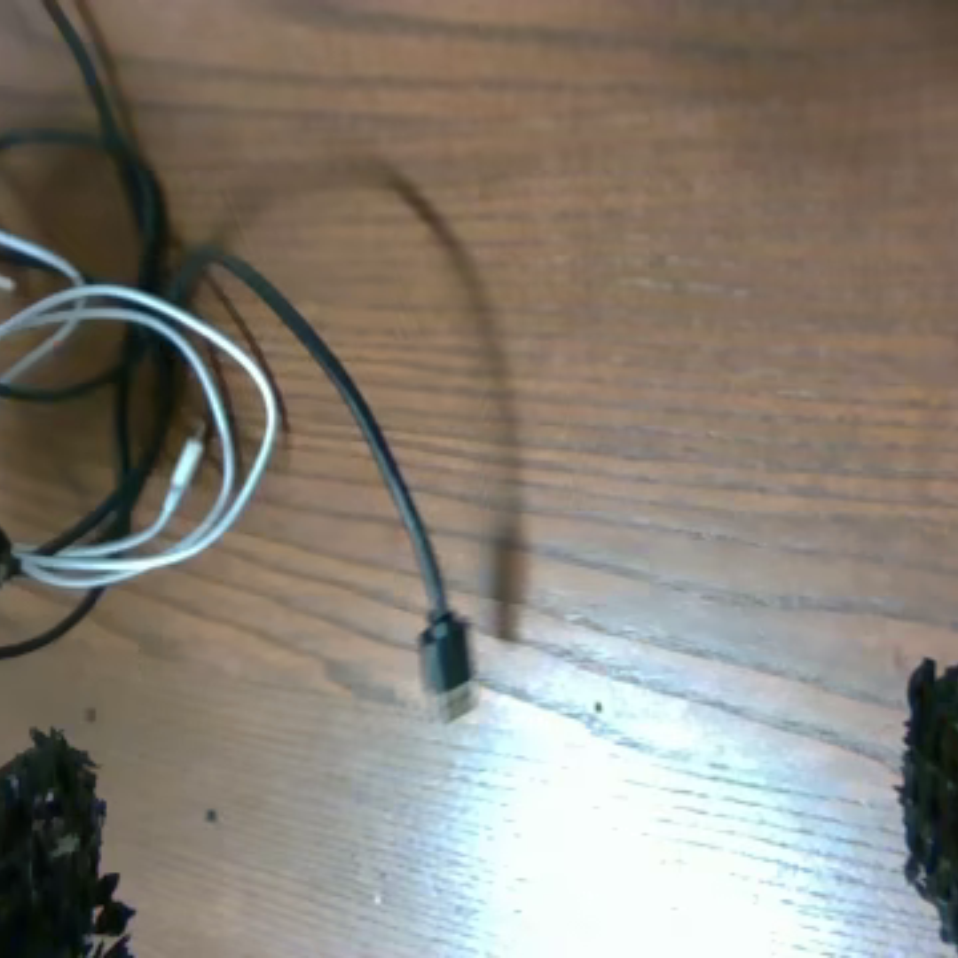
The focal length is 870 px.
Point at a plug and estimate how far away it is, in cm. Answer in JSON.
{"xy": [445, 661], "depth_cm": 27.9}
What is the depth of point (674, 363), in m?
0.25
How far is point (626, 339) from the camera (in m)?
0.25
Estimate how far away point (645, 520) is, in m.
0.25
